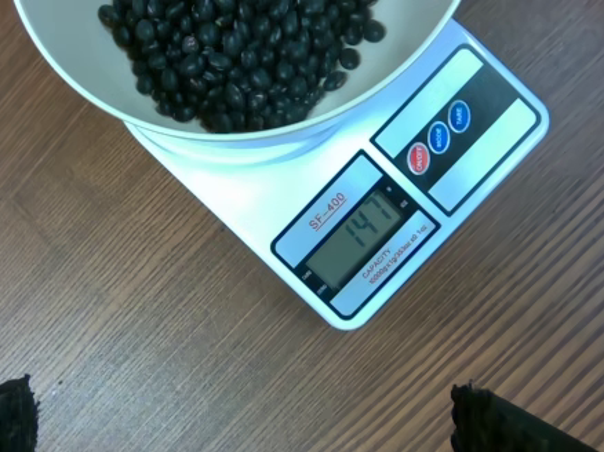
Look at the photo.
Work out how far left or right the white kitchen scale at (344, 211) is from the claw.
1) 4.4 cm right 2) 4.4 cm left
1) 4.4 cm right
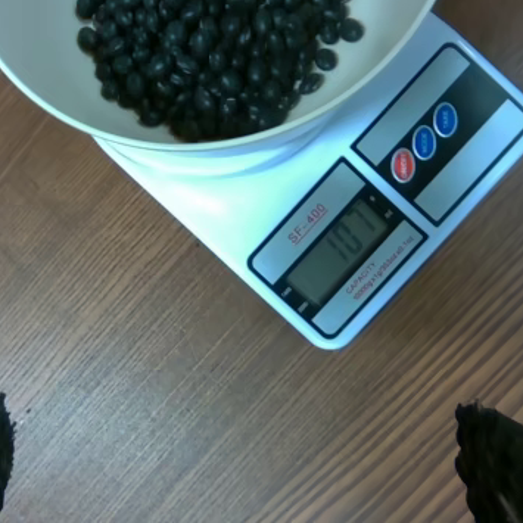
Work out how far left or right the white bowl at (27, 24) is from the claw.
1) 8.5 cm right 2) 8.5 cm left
2) 8.5 cm left
